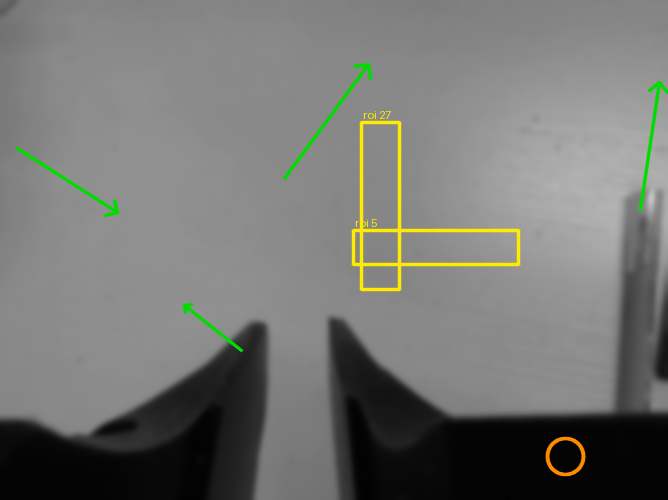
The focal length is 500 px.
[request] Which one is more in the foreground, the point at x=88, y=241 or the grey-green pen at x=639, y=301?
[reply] grey-green pen at x=639, y=301
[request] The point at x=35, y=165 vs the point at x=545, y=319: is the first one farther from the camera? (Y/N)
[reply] Y.
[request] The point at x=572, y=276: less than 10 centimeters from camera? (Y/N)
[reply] N.
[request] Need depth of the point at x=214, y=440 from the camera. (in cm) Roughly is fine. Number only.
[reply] 8
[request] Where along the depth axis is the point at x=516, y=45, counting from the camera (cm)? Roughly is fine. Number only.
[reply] 27
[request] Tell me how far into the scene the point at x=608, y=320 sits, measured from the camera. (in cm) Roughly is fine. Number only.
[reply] 24
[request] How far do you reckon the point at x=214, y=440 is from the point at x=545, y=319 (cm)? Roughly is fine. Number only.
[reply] 21
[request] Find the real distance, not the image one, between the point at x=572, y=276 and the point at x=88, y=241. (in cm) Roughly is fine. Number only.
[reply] 30
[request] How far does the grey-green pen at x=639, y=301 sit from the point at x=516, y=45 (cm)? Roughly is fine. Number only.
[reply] 14
